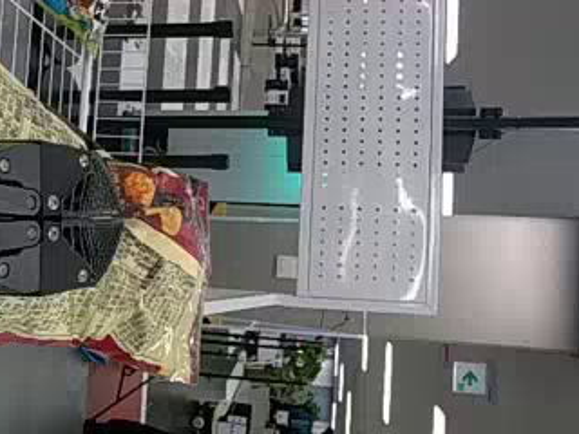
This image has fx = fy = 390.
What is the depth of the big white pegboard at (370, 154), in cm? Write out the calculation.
Actual span: about 19.4 cm
Endpoints: (305, 152), (441, 157)
Span in pixels = sqrt((441 - 305)^2 + (157 - 152)^2) = 136 px
Distance = focal length * actual span / span in pixels = 390 * 19.4 / 136 = 55.6 cm
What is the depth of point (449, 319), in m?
2.09
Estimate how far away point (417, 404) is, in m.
3.02
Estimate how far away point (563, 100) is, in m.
2.30
